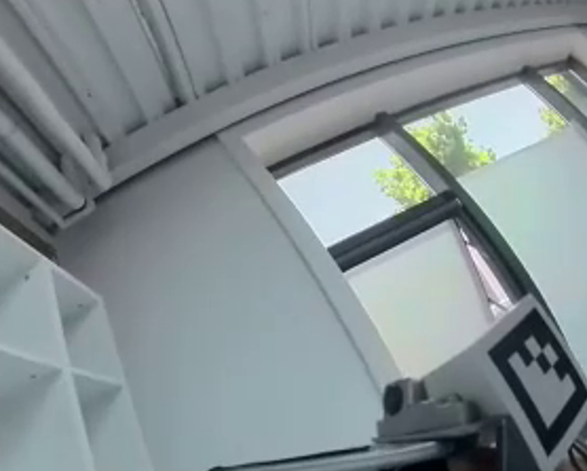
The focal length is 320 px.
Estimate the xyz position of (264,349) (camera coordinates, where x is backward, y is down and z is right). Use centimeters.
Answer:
(-112.9, 40.8, -8.7)

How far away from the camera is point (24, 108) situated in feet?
3.716

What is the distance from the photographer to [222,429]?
0.956 metres

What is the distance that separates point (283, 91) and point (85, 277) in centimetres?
142.9

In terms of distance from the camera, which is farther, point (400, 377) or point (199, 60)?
point (199, 60)

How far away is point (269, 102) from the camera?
1809mm

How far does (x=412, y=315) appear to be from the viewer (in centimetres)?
171.7

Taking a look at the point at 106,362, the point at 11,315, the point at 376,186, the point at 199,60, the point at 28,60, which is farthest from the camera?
the point at 376,186

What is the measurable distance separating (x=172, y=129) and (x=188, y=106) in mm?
186

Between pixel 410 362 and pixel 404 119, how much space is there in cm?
156.4

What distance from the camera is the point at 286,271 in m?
1.309

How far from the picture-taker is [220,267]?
1.310 m

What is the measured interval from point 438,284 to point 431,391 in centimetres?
181.0

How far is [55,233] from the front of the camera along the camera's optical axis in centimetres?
140.0

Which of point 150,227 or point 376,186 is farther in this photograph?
point 376,186

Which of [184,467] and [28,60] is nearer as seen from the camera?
[184,467]

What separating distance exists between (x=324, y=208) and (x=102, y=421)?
1.613 m

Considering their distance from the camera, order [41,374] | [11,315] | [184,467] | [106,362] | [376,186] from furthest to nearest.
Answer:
[376,186]
[184,467]
[106,362]
[11,315]
[41,374]

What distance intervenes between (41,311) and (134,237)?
0.875 m

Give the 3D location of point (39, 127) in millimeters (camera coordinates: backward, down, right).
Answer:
(-1242, -614, -1139)

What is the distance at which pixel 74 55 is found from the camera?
1181 millimetres

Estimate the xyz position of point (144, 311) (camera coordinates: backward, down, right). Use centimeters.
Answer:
(-118.6, 29.7, -59.7)

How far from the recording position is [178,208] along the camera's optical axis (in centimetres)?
148.8
